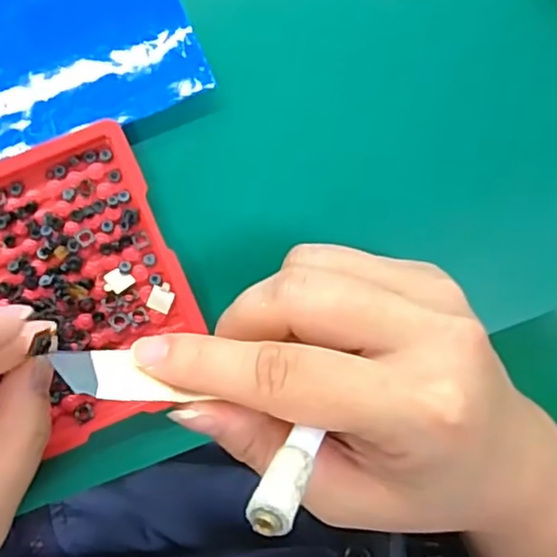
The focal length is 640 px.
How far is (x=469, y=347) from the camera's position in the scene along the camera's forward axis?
170 millimetres

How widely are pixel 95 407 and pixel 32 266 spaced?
0.055 m

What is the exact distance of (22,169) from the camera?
216 millimetres

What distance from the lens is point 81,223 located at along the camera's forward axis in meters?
0.219

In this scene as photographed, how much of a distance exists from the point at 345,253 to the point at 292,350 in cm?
3.9

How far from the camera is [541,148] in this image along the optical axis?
0.831 feet

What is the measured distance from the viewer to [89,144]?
0.219 metres

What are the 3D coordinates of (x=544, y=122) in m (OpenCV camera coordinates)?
(0.099, -0.059, 0.253)

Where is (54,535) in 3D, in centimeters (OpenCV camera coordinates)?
(-10.4, 11.8, 28.3)

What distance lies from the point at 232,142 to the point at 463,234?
0.305 ft

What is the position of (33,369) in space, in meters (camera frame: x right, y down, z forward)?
(-0.070, 0.026, 0.172)

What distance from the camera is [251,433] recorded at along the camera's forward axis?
6.87 inches

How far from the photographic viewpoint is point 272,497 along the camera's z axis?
0.148 metres

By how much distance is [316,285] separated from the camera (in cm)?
17.3

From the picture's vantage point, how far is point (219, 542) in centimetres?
29.2

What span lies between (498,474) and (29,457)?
0.425ft
